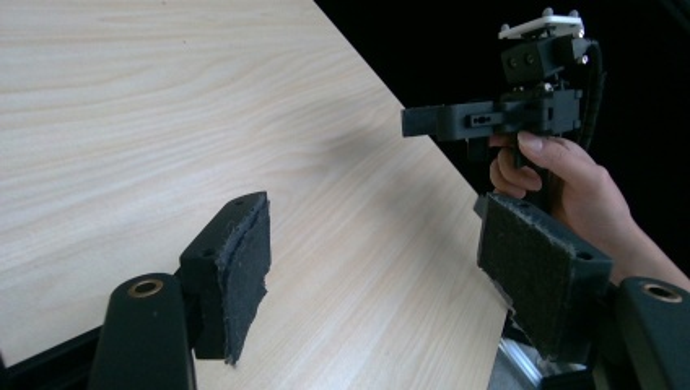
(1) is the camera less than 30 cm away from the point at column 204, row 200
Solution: yes
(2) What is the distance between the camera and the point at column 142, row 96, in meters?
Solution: 0.250
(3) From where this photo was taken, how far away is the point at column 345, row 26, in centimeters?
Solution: 54.6
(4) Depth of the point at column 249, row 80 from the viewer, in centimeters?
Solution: 32.7
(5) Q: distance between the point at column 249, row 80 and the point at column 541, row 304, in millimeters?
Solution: 313
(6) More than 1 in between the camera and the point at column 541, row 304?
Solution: yes
